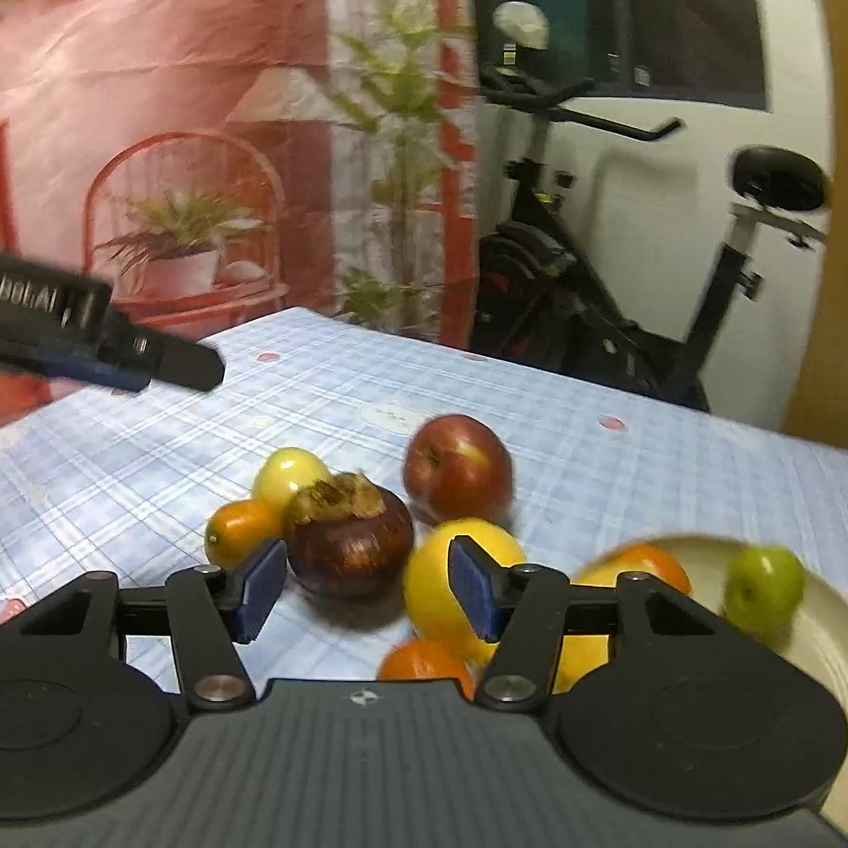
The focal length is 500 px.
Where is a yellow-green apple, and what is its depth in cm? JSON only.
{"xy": [289, 474], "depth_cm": 24.2}
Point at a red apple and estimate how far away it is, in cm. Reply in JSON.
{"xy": [458, 468], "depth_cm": 24.6}
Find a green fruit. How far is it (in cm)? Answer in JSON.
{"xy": [762, 587], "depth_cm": 15.5}
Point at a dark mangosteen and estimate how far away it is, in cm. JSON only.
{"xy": [352, 537], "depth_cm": 20.1}
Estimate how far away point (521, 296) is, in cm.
120.1
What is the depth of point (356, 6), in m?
0.759
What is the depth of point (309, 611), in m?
0.221
